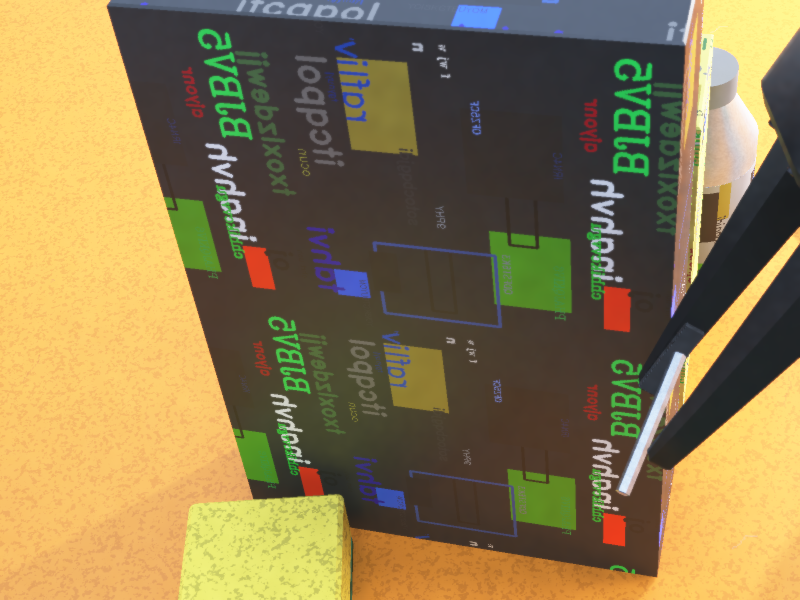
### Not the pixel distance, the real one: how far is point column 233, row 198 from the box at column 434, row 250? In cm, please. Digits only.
7.2

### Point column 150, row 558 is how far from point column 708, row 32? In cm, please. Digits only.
46.2

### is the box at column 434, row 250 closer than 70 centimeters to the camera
Yes

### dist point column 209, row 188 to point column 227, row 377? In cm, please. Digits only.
10.3

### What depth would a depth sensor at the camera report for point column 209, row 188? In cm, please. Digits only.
48.1

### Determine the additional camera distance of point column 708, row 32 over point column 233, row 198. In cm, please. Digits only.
35.8

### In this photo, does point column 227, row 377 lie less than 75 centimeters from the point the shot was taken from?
Yes

